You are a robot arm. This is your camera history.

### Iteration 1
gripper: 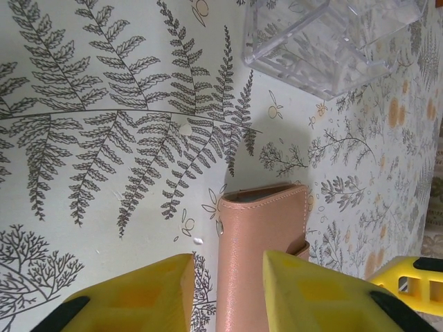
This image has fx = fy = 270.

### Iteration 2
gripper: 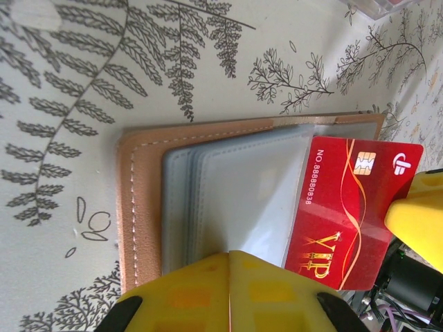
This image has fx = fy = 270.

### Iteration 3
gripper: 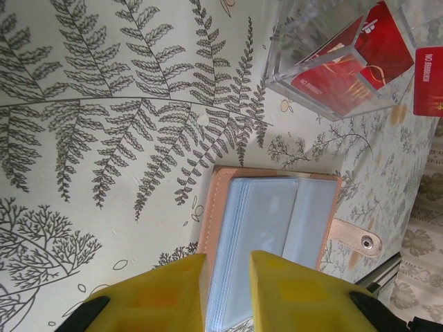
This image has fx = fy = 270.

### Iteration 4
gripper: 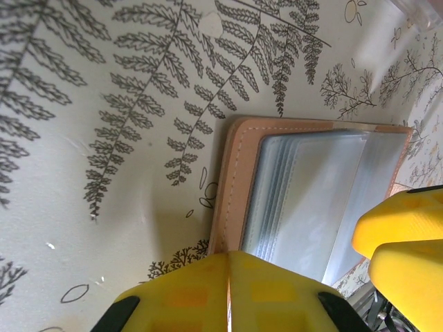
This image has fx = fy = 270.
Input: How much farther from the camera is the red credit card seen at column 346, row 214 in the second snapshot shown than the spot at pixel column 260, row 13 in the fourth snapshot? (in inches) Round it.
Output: 2
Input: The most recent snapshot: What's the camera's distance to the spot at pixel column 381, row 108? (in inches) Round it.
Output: 6
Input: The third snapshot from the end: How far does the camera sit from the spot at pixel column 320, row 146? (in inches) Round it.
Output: 5
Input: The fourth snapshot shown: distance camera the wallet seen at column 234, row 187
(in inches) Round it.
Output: 3
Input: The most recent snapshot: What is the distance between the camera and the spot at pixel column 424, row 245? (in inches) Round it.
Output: 3
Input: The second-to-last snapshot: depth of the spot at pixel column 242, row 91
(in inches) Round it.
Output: 6
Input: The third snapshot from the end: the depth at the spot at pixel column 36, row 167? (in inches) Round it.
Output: 2
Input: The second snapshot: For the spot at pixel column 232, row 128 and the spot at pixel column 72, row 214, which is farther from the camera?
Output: spot at pixel column 232, row 128
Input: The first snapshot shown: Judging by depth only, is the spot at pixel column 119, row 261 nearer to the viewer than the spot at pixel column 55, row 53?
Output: no
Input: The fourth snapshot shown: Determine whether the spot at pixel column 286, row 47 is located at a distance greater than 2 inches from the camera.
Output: yes
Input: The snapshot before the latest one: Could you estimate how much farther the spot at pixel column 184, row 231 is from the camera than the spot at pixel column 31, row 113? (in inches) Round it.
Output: 2
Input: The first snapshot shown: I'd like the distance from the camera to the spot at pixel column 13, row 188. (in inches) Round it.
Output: 3
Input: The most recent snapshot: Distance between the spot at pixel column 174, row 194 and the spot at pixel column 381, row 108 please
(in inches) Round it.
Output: 5
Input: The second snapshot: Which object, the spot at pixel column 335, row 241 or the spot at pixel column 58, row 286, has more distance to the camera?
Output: spot at pixel column 335, row 241
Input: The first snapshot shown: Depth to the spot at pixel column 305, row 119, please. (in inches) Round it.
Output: 8
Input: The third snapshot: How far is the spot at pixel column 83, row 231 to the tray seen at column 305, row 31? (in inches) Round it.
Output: 6
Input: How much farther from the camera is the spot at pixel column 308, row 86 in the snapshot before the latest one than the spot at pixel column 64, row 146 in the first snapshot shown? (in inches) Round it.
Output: 3
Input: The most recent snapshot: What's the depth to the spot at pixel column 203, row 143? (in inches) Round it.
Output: 3
